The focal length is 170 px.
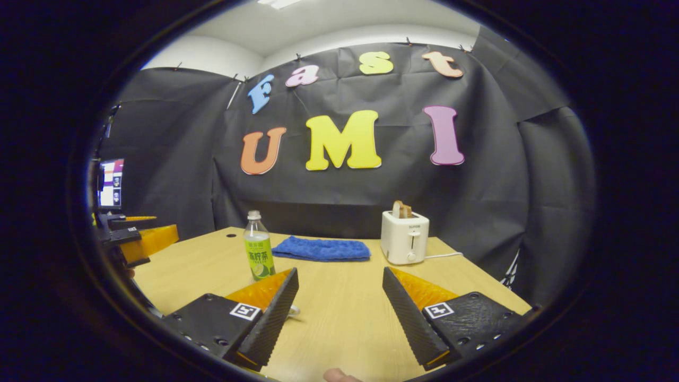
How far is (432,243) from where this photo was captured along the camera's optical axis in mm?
632

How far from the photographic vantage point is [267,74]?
0.959 m

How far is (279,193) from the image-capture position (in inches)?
32.56

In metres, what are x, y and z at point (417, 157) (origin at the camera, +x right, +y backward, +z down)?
(0.324, -0.654, -0.180)

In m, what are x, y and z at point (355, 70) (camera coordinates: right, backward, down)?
(0.087, -0.762, -0.843)

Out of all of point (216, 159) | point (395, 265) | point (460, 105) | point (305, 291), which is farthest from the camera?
point (216, 159)

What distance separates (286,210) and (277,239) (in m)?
0.166

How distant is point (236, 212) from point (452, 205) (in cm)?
118.3

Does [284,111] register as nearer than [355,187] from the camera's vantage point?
No

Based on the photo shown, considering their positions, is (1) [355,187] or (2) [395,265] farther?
(1) [355,187]

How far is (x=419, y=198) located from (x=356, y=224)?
303 mm

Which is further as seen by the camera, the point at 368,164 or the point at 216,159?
the point at 216,159

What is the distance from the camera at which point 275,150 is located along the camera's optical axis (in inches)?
33.61

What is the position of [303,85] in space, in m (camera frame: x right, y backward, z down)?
(-0.239, -0.847, -0.778)

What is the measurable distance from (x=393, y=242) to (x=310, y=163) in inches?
22.09

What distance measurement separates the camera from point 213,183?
909 mm

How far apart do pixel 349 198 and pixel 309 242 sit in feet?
0.901

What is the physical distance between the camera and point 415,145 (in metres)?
0.657

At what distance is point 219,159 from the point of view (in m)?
0.928

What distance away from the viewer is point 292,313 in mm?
249

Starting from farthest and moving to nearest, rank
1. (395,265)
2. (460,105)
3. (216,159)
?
(216,159) > (460,105) > (395,265)

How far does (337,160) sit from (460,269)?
2.289 ft

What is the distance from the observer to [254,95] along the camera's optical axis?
97.1 centimetres
